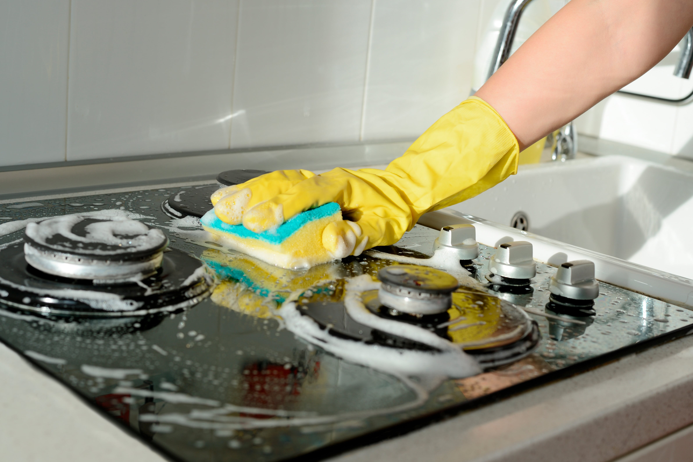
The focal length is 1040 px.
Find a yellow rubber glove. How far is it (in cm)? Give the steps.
Pixel: (389, 190)
Edges: (220, 219), (518, 146)
Apparent size = sqrt((518 - 220)**2 + (219 - 146)**2) = 307 px
Real size ~ 26.9 cm
Depth = focal length * real size / apparent size = 1040 * 26.9 / 307 = 91.1 cm
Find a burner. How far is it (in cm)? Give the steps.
Pixel: (453, 325)
Edges: (297, 307), (538, 336)
Apparent size = sqrt((538 - 297)**2 + (336 - 307)**2) = 243 px
Real size ~ 15.5 cm
Depth = focal length * real size / apparent size = 1040 * 15.5 / 243 = 66.3 cm
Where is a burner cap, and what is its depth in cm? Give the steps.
Pixel: (93, 246)
Edges: (24, 244), (163, 251)
Apparent size = sqrt((163 - 24)**2 + (251 - 244)**2) = 139 px
Real size ~ 9.1 cm
Depth = focal length * real size / apparent size = 1040 * 9.1 / 139 = 68.1 cm
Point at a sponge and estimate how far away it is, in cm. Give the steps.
Pixel: (280, 240)
Edges: (206, 230), (341, 219)
Apparent size = sqrt((341 - 206)**2 + (230 - 219)**2) = 135 px
Real size ~ 10.3 cm
Depth = focal length * real size / apparent size = 1040 * 10.3 / 135 = 79.3 cm
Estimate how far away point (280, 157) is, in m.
1.178
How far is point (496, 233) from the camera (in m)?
0.917
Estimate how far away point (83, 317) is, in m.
0.643
